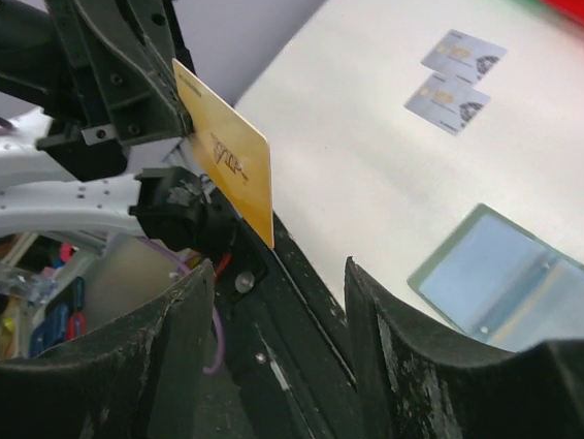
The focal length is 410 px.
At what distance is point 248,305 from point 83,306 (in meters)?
0.42

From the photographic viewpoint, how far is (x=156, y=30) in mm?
223

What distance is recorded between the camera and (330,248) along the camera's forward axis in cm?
46.8

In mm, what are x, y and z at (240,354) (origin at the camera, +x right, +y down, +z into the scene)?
(-61, 161, 482)

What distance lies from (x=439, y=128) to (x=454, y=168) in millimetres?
57

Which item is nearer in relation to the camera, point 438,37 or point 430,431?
point 430,431

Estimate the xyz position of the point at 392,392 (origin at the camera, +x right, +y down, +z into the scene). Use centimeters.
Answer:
(2.0, 3.4, 7.9)

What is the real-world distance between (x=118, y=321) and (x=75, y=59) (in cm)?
20.0

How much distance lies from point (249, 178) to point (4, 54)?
0.666 ft

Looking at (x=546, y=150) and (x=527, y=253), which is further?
(x=546, y=150)

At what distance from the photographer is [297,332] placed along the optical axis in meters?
0.45

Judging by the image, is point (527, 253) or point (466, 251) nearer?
point (527, 253)

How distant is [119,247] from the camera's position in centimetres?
76.2

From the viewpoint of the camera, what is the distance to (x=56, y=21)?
228 mm

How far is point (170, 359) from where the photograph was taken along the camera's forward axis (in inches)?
3.85

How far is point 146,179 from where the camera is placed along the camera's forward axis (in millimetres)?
482

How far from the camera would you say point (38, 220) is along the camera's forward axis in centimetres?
46.9
